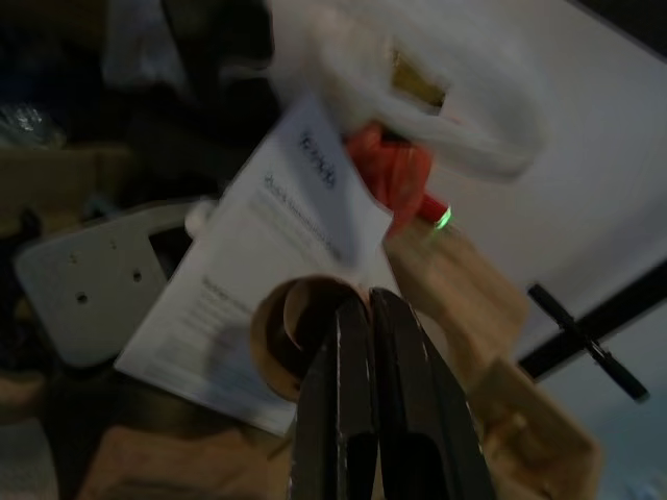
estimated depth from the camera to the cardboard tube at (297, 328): 107 mm
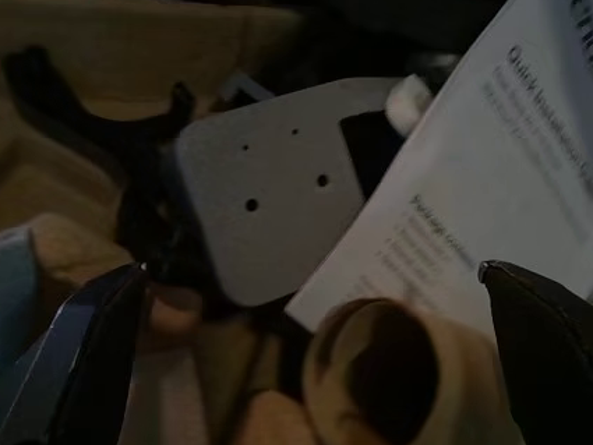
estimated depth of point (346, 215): 142 mm
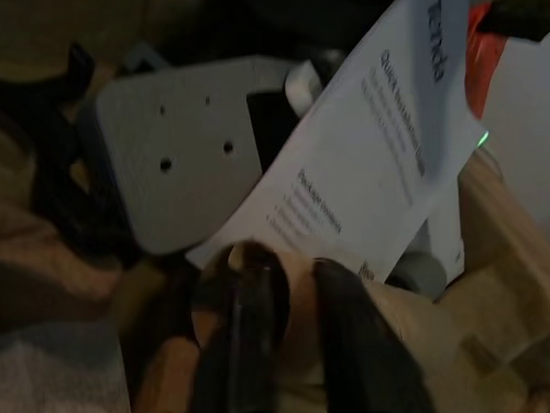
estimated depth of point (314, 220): 136 mm
